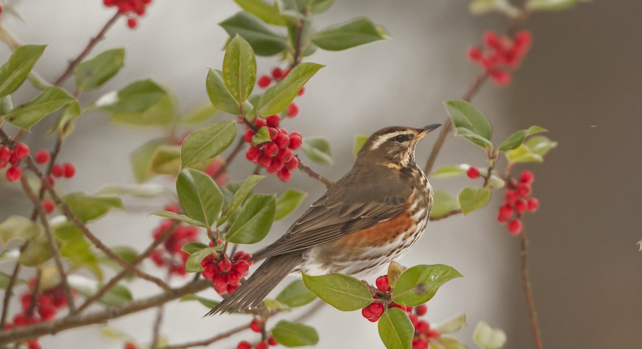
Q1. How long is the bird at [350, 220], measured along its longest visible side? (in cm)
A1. 21 cm

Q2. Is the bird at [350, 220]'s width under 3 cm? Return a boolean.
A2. false

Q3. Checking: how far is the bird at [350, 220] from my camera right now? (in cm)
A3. 62 cm

